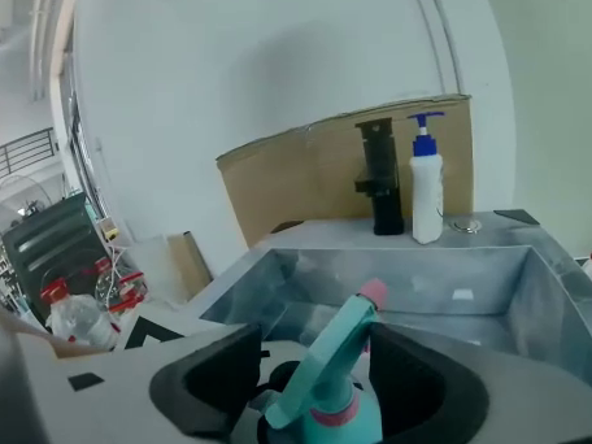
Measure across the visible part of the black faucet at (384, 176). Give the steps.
Real span ≈ 3.2 cm
Opposite edges: (364, 179), (397, 175)
Apparent span = sqrt((397 - 364)^2 + (179 - 175)^2) = 33 px
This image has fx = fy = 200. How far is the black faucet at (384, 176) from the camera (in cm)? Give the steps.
Distance from the camera = focal length * real span / apparent span = 200 * 3.2 / 33 = 19.4 cm
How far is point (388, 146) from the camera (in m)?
0.244
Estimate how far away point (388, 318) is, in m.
0.304
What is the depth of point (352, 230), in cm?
35.0
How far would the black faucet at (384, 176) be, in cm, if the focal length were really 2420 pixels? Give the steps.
Distance from the camera = focal length * real span / apparent span = 2420 * 3.2 / 33 = 234.7 cm
